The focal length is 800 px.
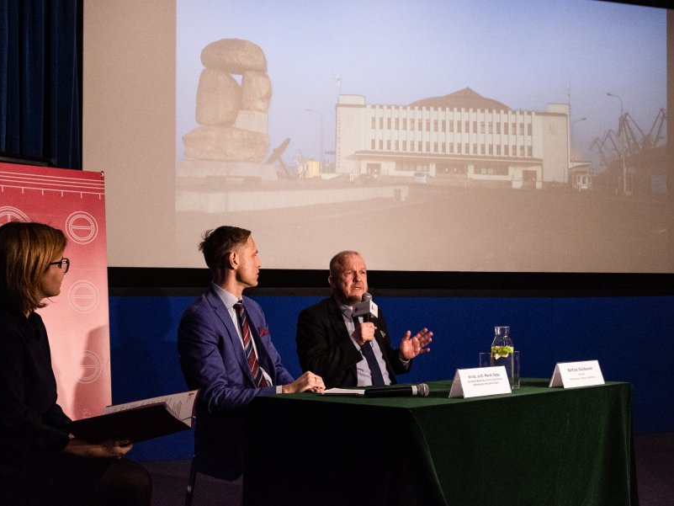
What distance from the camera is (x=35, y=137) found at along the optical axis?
13.8ft

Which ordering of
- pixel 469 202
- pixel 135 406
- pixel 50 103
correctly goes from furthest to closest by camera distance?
pixel 469 202 → pixel 50 103 → pixel 135 406

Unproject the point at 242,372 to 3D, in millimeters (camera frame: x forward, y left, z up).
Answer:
(2880, 341, -433)

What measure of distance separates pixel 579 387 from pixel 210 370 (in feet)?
4.12

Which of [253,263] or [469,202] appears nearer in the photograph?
[253,263]

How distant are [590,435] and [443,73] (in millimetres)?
3021

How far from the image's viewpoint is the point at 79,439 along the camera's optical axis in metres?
2.04

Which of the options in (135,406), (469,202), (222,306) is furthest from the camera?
(469,202)

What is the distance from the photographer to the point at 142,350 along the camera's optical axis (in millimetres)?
4421

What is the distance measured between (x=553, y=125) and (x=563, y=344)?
1.48 metres

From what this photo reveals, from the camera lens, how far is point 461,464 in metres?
2.22

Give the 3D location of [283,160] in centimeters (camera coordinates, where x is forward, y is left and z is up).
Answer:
(477, 32, 56)

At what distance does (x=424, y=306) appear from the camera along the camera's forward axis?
198 inches

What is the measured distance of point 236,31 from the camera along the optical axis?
4659 millimetres

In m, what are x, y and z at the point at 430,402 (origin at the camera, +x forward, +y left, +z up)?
(2.22, -0.26, -0.42)

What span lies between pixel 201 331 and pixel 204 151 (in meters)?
2.08

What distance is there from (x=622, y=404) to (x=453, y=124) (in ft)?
8.86

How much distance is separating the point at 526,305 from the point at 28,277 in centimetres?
384

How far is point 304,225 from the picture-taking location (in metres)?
4.82

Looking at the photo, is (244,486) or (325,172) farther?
(325,172)

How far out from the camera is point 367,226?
4927mm

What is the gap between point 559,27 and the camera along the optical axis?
213 inches
